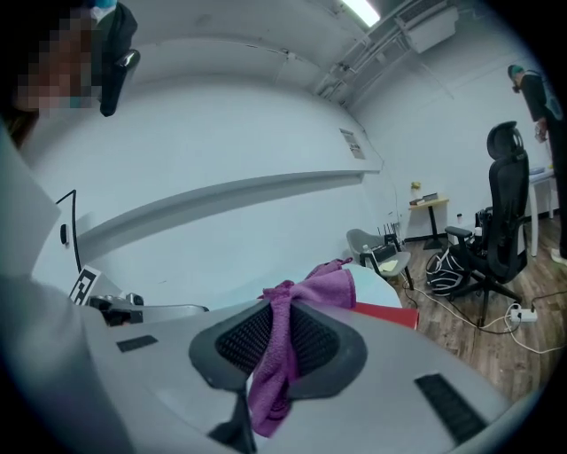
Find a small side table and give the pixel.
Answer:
(430, 206)

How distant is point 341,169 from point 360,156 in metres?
0.717

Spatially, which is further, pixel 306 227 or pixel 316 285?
pixel 306 227

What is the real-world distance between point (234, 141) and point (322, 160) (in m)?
0.898

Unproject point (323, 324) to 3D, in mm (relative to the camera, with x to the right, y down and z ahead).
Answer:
(23, 52, 64)

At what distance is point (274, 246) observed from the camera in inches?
42.83

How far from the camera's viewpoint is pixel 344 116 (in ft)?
5.915

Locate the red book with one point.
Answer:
[386,315]

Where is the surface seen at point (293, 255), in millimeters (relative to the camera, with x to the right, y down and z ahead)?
(93, 211, 1152)

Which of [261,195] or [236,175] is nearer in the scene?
[236,175]

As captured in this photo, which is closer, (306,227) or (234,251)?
(234,251)

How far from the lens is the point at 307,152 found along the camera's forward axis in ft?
4.008

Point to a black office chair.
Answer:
(500, 214)

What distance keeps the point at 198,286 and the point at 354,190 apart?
208.1 cm

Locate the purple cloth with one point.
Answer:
(286,346)

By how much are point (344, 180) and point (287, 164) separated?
3.165ft

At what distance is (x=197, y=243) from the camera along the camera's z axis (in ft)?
2.767

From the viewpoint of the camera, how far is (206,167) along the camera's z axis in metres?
0.797

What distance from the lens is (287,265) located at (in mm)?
1114

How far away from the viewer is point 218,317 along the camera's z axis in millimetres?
69

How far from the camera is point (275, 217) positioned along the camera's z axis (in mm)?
1133
